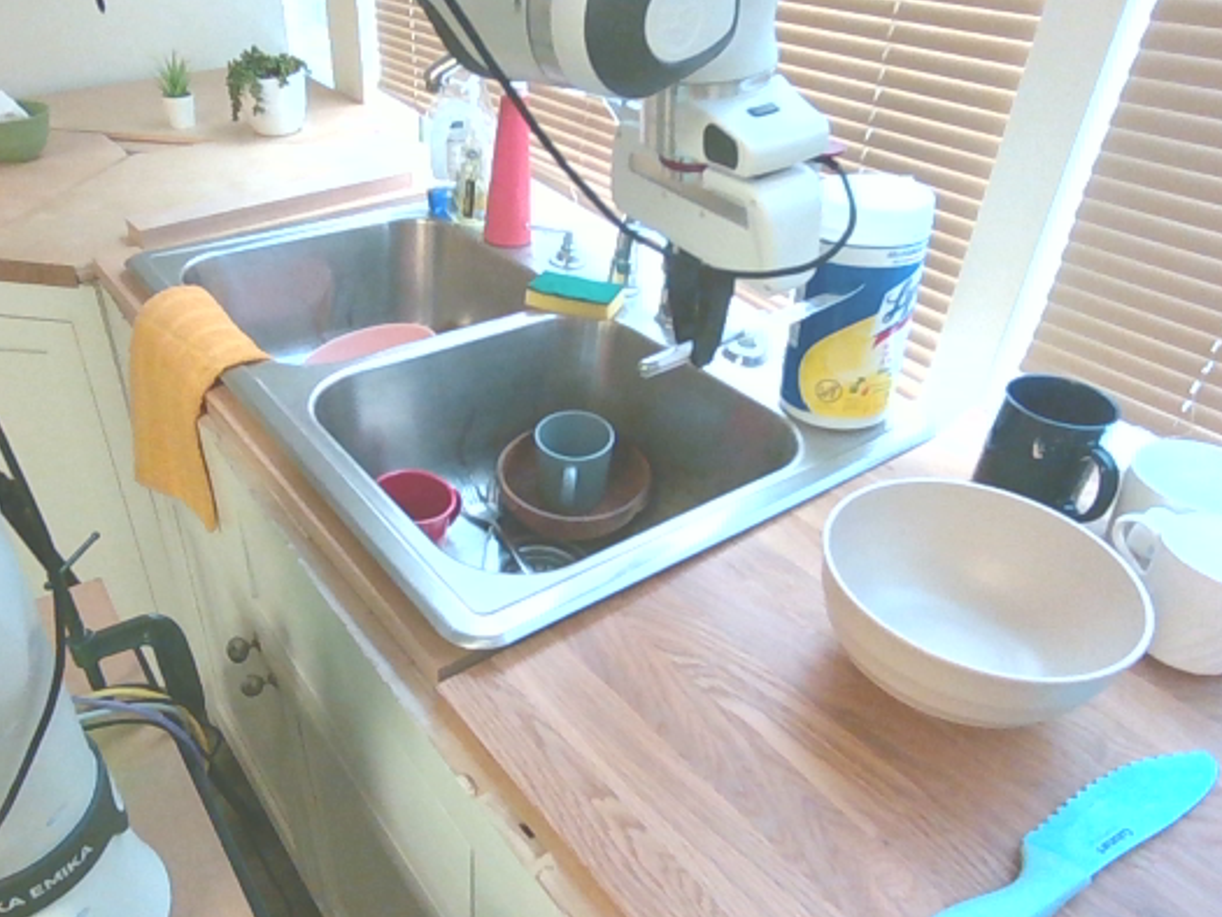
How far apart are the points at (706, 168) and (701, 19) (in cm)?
10.7
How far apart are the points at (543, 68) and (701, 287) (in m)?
0.21
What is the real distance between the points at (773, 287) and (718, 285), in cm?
8.0
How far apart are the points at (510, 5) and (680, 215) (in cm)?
19.9
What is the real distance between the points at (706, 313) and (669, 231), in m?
0.07
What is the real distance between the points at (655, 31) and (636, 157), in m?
0.20
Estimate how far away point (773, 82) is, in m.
0.58
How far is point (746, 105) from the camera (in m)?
0.57
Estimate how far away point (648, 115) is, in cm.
60.2
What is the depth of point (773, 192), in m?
0.56
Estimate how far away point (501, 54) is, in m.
0.55
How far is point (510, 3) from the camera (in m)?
0.52
